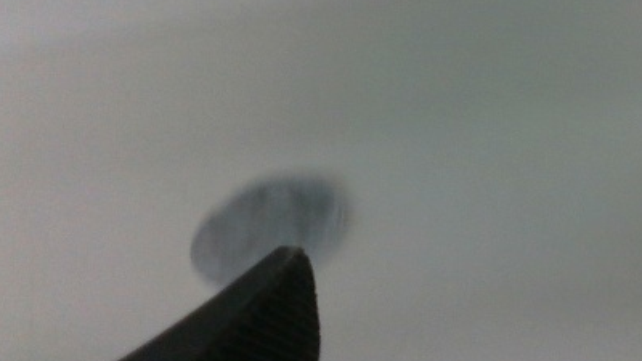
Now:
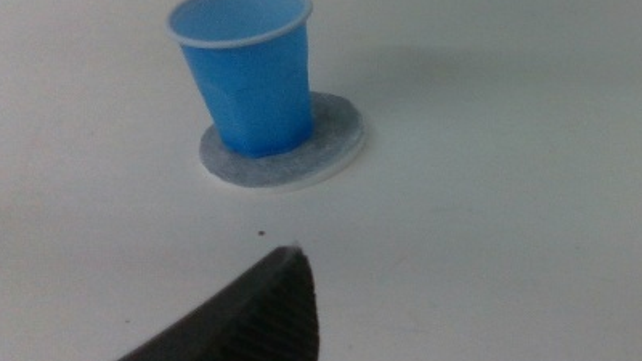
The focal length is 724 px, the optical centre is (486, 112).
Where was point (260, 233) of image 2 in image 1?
hidden
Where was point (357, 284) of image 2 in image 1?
out of view
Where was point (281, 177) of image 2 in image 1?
hidden
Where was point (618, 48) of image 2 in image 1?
[569, 62]
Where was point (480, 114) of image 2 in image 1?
[449, 167]
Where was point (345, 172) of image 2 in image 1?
[333, 259]
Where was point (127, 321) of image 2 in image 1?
out of view
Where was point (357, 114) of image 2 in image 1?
[330, 195]
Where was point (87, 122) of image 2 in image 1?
[79, 248]
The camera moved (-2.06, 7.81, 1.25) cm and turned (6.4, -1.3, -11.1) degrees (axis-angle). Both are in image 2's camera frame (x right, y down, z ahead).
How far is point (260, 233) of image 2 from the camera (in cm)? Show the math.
Same point in image 1: hidden, so can't triangulate
Estimated depth ≈ 35.0 cm
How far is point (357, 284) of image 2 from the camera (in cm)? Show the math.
Same point in image 1: out of view, so can't triangulate
Estimated depth ≈ 32.0 cm
